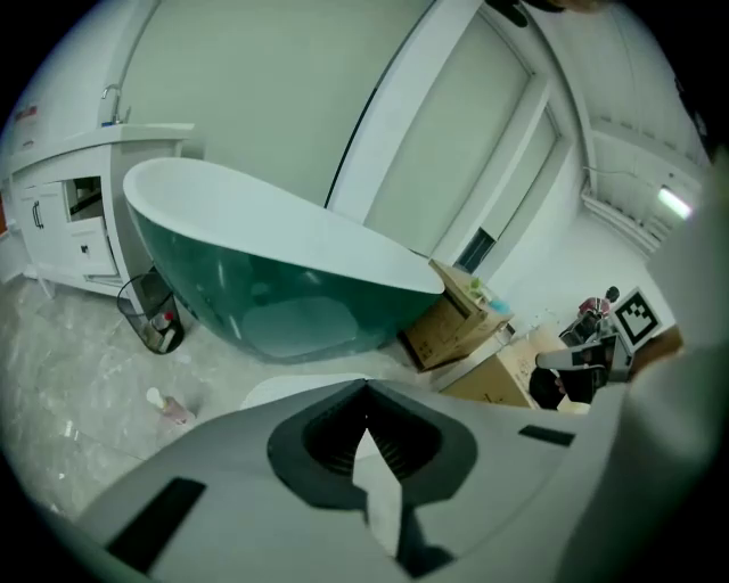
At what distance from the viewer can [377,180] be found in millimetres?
906

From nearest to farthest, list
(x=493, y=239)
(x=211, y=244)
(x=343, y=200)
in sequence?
(x=211, y=244) < (x=343, y=200) < (x=493, y=239)

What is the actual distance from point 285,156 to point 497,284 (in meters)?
2.81

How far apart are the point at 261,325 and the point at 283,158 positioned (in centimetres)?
93.0

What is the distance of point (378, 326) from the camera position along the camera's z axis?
29.87 inches

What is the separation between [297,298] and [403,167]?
1141mm

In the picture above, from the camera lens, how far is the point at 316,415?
65 millimetres

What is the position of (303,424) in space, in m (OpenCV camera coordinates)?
(-0.025, 0.053, 0.058)

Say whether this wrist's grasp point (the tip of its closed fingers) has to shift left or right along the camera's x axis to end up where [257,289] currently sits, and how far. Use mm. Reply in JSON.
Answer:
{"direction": "left", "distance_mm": 246}

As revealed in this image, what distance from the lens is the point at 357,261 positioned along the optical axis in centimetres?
110.5

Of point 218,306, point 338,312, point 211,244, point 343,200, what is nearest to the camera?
point 211,244

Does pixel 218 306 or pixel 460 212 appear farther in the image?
pixel 460 212

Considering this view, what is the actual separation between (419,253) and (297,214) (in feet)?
3.78

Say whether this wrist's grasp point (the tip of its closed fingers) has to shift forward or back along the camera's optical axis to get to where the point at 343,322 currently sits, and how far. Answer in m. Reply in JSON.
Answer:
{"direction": "forward", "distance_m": 0.500}

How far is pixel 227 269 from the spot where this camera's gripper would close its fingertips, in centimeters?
33.7

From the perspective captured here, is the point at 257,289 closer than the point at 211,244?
No

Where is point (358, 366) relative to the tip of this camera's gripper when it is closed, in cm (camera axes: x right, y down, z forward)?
(-4.3, 35.5, 80.3)

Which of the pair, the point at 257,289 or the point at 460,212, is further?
the point at 460,212

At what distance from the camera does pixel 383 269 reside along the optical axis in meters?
1.14

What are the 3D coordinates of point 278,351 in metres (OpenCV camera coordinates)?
(-0.338, 0.231, 0.620)

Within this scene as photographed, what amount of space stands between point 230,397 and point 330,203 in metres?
1.12

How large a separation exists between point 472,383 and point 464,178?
1.52 metres

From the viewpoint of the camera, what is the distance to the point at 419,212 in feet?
4.21

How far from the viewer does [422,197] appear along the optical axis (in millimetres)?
1204

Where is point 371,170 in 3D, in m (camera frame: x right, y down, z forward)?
(0.042, -0.698, 0.860)

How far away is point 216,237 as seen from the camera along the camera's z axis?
0.800 feet

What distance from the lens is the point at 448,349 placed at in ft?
2.93
